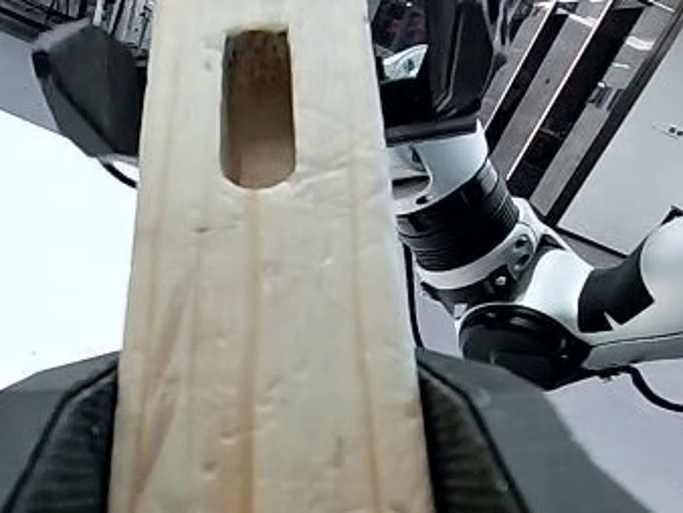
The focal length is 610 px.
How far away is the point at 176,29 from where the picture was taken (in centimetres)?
10.5

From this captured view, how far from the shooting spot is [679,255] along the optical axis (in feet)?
1.061

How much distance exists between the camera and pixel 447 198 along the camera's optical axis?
33.2 cm

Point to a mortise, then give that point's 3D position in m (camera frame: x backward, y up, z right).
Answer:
[259, 106], at (-0.105, 0.025, -0.014)

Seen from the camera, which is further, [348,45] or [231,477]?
[348,45]

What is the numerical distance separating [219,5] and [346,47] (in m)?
0.023

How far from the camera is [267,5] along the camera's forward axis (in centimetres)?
11.0

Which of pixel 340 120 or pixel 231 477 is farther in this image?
pixel 340 120

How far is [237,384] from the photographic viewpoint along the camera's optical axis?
0.077 meters

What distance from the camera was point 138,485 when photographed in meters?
0.069

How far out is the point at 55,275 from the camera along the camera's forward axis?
0.473m

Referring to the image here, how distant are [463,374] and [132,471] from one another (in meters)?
0.043

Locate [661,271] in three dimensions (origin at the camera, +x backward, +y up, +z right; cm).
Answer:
(-32.9, -0.9, 15.7)

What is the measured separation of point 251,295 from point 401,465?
1.17 inches

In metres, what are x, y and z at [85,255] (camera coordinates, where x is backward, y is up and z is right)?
(-0.526, 0.002, -0.228)

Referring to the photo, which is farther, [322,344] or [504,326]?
[504,326]

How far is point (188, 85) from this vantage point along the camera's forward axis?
0.100 m
